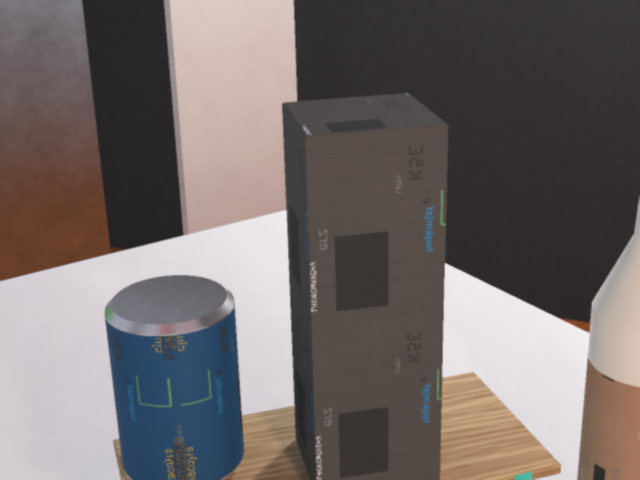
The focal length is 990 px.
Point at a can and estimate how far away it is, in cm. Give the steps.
Pixel: (176, 378)
Opposite edges: (112, 382), (238, 374)
Size in pixels = sqrt((238 - 112)^2 + (382 - 374)^2) = 126 px
Physical size ≈ 7.1 cm
Depth = focal length * physical size / size in pixels = 990 * 7.1 / 126 = 55.8 cm
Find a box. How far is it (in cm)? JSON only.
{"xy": [366, 284], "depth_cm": 51.9}
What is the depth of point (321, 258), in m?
0.51
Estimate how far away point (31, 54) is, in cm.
207.3
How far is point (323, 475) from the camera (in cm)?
55.8
